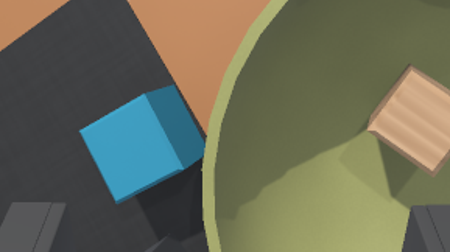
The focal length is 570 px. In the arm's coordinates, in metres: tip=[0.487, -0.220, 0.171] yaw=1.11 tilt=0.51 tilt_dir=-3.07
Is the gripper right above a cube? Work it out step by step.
Cube: pixel (144, 142)
Spot straight below the gripper: (308, 145)
Error right in the picture ≈ -0.046 m
Error up in the picture ≈ 0.001 m
Picture right, in the arm's axes = (cos(yaw), sin(yaw)) = (cos(1.11), sin(1.11)) = (0.445, 0.896)
Picture up, in the arm's axes = (-sin(yaw), cos(yaw)) = (-0.896, 0.445)
Move = error right × picture right + error up × picture up = -0.046 × (0.445, 0.896) + 0.001 × (-0.896, 0.445) = (-0.021, -0.041) m
Goal = tip + move = (0.487, -0.220) + (-0.021, -0.041) = (0.466, -0.261) m
Length of the move = √((-0.021)² + (-0.041)²) = 0.046 m
Lined up (within 0.02 m)? 0.046 ≥ 0.02, so no
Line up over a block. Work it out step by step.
Block: pixel (423, 120)
Spot straight below the gripper: (308, 145)
Error right in the picture ≈ 0.030 m
Error up in the picture ≈ 0.013 m
Picture right, in the arm's axes = (cos(yaw), sin(yaw)) = (cos(1.11), sin(1.11)) = (0.445, 0.896)
Picture up, in the arm's axes = (-sin(yaw), cos(yaw)) = (-0.896, 0.445)
Move = error right × picture right + error up × picture up = 0.030 × (0.445, 0.896) + 0.013 × (-0.896, 0.445) = (0.002, 0.033) m
Goal = tip + move = (0.487, -0.220) + (0.002, 0.033) = (0.489, -0.187) m
Length of the move = √(0.002² + 0.033²) = 0.033 m
Lined up already (within 0.02 m)? 0.033 ≥ 0.02, so no
